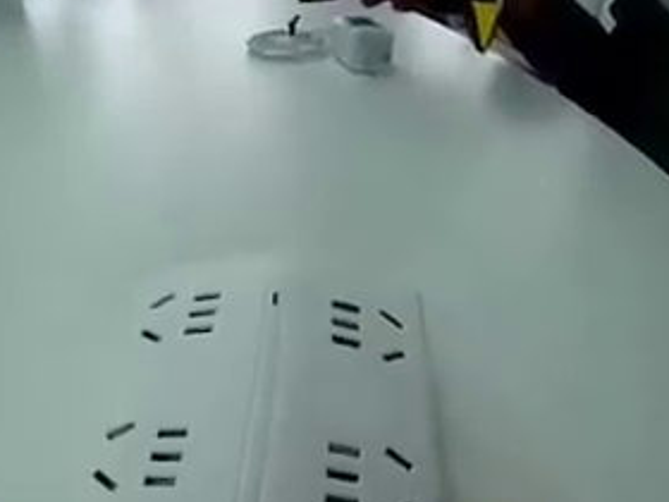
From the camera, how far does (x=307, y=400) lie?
0.362ft

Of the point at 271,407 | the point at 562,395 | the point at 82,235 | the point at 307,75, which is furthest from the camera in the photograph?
the point at 307,75

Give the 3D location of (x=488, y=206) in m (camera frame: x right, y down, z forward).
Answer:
(0.079, -0.023, 0.249)

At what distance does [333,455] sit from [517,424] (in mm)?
80

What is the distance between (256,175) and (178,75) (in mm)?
171

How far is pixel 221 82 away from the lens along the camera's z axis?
0.35 metres

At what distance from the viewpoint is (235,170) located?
252 mm

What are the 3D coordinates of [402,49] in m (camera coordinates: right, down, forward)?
(0.072, -0.191, 0.455)

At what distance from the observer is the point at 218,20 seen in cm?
51.3

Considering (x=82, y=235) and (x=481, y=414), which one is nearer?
(x=481, y=414)

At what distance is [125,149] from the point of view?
0.27 meters

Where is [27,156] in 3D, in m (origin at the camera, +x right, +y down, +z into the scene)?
(-0.179, -0.061, 0.257)

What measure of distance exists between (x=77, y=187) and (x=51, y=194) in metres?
0.01

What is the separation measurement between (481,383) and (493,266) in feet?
0.21

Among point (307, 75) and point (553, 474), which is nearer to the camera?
point (553, 474)

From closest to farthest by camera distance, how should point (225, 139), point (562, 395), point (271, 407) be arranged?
1. point (271, 407)
2. point (562, 395)
3. point (225, 139)

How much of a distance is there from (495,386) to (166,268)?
13.1cm

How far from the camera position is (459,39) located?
51.5 centimetres

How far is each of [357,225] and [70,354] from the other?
13.1 centimetres

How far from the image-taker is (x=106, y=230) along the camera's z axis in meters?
0.21

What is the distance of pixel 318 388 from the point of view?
0.11 metres

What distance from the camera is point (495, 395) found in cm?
16.0

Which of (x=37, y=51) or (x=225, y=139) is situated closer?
(x=225, y=139)
